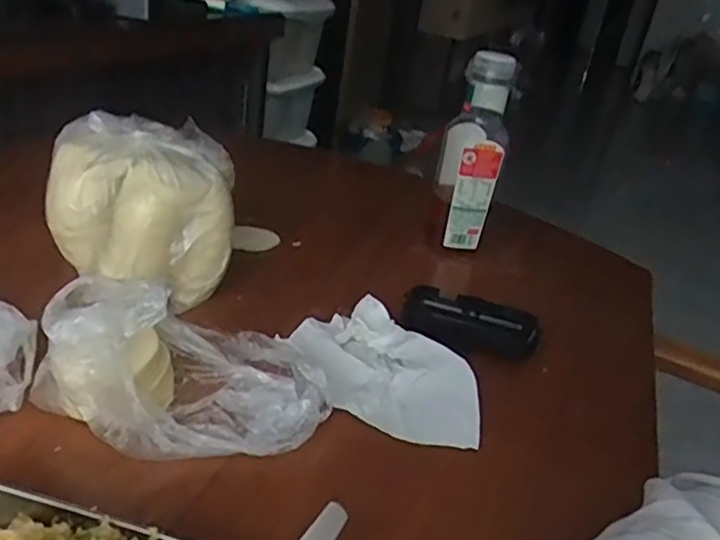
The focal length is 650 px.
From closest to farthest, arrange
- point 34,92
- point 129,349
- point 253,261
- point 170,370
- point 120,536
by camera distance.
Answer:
1. point 120,536
2. point 129,349
3. point 170,370
4. point 253,261
5. point 34,92

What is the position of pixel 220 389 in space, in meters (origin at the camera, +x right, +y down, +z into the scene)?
(-0.091, 0.078, 0.424)

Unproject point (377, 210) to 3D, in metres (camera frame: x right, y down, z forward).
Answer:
(0.028, -0.095, 1.048)

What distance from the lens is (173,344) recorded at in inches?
17.10

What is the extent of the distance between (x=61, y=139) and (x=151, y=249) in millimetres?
122

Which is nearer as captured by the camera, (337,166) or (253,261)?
(253,261)

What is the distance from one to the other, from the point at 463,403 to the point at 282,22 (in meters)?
1.312

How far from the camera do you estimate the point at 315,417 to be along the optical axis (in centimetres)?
40.8

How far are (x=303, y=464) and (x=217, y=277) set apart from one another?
0.200 metres

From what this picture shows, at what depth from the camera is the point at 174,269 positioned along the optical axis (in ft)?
1.637

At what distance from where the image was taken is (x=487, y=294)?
2.503 ft

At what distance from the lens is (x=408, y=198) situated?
3.251 ft

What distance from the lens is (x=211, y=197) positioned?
19.44 inches

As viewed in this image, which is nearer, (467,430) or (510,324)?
(467,430)

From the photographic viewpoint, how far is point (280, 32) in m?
1.538

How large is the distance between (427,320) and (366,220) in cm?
52.3

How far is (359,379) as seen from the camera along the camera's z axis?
1.545 feet

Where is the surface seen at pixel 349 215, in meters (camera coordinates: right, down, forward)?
(-0.018, -0.091, 1.088)

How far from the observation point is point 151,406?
379 mm

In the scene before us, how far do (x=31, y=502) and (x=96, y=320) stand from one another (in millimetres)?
117

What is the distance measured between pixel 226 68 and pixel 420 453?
1.120m

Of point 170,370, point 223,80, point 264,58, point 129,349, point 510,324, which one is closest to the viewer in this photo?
point 129,349
